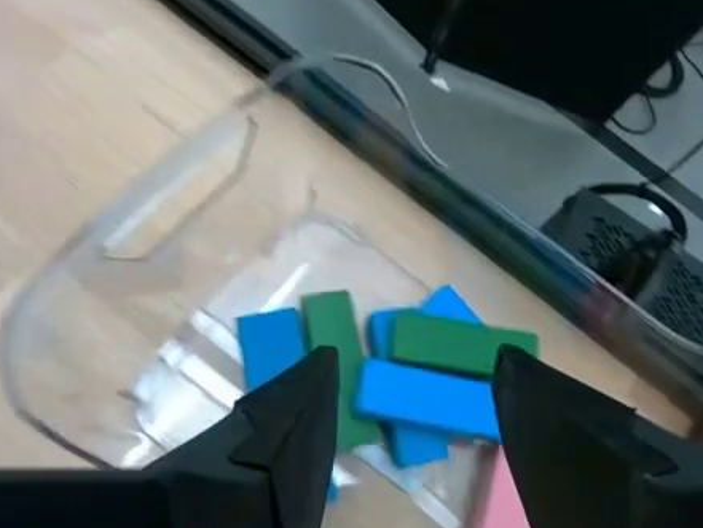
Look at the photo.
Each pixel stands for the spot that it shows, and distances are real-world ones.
[INFO] distance between point (106, 161) and point (643, 163): 1544 mm
[INFO] depth to point (106, 161): 284 mm
[INFO] distance camera to point (322, 165): 306 mm
[INFO] closest to lens, point (2, 332) or point (50, 43): point (2, 332)
[INFO] estimated depth of point (643, 163): 1456 mm
[INFO] larger camera distance point (302, 292) or point (582, 109): point (582, 109)
[INFO] point (50, 43) to point (582, 109) straight line: 1417 mm
[INFO] point (2, 332) / point (322, 165) distance: 181 mm
